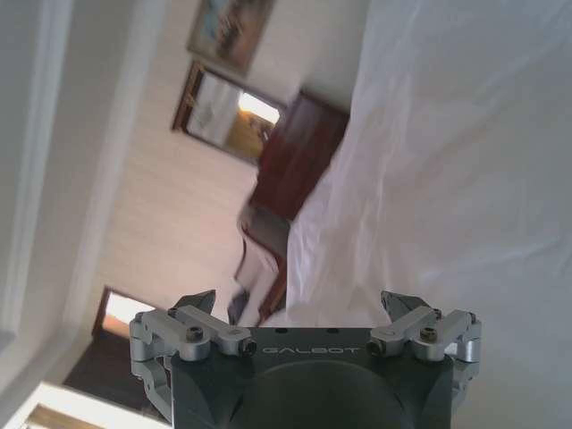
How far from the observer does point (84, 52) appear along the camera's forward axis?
2.634m

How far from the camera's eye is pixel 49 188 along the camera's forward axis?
297.0cm

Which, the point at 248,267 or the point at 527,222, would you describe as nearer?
the point at 527,222

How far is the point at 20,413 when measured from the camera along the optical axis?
3.967 m

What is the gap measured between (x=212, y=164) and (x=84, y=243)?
6.143ft

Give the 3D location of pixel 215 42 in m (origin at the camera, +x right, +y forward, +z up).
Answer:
(-0.612, 3.197, 1.607)

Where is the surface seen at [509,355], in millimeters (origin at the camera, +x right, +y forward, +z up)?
(162, 247, -98)

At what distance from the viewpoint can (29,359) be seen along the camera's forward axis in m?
4.105

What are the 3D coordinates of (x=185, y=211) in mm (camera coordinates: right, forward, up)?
(-1090, 3935, 65)

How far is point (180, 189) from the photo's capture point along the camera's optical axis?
383.1cm

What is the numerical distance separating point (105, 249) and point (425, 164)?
4.454m

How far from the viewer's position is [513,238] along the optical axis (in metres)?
0.290

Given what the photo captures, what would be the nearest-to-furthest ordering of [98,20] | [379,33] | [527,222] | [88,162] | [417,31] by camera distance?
1. [527,222]
2. [417,31]
3. [379,33]
4. [98,20]
5. [88,162]

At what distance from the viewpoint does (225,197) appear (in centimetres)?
383.4

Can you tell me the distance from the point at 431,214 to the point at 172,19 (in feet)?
11.475

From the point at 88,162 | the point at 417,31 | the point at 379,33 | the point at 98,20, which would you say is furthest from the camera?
the point at 88,162

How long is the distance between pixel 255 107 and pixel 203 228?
1.483 m

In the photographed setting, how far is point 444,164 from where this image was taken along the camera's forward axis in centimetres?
42.0

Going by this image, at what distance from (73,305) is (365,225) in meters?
5.026

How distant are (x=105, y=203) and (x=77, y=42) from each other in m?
1.898

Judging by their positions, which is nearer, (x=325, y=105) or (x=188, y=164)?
(x=325, y=105)

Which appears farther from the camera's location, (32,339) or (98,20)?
(32,339)

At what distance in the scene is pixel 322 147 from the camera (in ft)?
10.067
